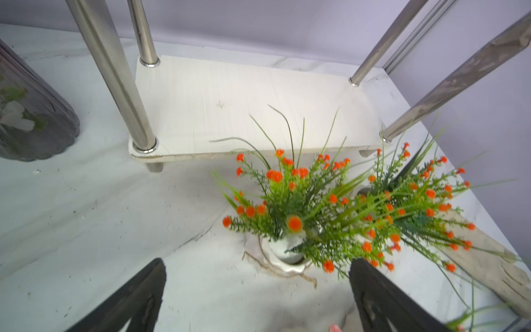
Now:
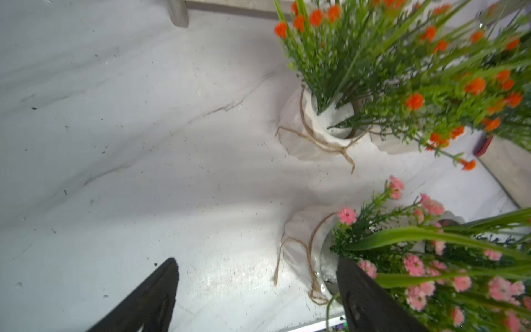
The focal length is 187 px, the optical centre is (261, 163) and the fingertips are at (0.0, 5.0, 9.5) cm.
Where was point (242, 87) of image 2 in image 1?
[210, 215]
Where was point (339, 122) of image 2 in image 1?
[293, 246]
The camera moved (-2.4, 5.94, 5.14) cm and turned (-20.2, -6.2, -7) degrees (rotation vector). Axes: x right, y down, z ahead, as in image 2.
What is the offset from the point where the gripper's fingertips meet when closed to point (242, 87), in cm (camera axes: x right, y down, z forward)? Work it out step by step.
Match in image 1: (210, 215)
Lens distortion: small, but non-square pixels can throw off triangulation
Depth: about 25.8 cm
Right of the camera: about -2.6 cm
Down from the camera: about -9.8 cm
Offset = (right, down, depth) - fingertips = (-2.6, -9.8, 25.8) - (0.0, 5.0, 9.5) = (-2.6, -14.8, 16.3) cm
Would the fingertips close on that exact spot? no
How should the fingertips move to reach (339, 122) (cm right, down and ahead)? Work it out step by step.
Match in image 1: (293, 246)
Lens distortion: small, but non-square pixels can throw off triangulation
Depth: about 20.6 cm
Right of the camera: about 8.6 cm
Down from the camera: about -4.3 cm
Offset = (right, down, depth) - fingertips = (8.6, -4.3, 20.6) - (0.0, 5.0, 9.5) = (8.6, -9.3, 11.1) cm
Would the fingertips close on that exact spot? no
